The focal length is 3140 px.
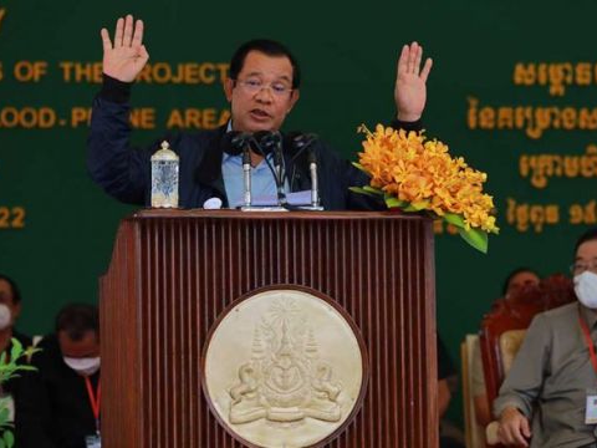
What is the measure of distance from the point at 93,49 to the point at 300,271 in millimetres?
8813

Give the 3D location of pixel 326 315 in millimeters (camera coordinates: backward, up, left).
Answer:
(-6820, -199, -61)

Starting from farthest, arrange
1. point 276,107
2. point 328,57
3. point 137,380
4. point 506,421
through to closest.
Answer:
point 328,57
point 506,421
point 276,107
point 137,380

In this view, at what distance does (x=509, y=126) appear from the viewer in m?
16.0

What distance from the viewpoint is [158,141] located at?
8.15m

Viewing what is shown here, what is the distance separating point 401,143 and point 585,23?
9.16 meters

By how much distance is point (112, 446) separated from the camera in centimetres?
743

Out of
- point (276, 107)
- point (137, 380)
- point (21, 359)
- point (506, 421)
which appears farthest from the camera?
point (21, 359)

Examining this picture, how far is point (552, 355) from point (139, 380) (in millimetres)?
5062

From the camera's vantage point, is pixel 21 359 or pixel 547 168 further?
pixel 547 168

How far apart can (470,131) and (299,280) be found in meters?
9.26

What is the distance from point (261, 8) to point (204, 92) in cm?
55

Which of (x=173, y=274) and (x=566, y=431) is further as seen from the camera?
(x=566, y=431)

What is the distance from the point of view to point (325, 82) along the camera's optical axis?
15.9m

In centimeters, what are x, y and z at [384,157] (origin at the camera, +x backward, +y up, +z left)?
(-716, 15, -20)

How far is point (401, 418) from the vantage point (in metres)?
6.98

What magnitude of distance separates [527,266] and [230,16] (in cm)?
199

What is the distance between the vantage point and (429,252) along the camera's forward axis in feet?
23.1

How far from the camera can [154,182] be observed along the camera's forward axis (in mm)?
7015

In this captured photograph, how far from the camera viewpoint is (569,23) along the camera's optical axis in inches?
637

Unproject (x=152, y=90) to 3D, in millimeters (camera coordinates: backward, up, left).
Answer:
(-15644, 666, 728)

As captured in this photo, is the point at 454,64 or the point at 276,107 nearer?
the point at 276,107

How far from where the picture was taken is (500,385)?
11932mm
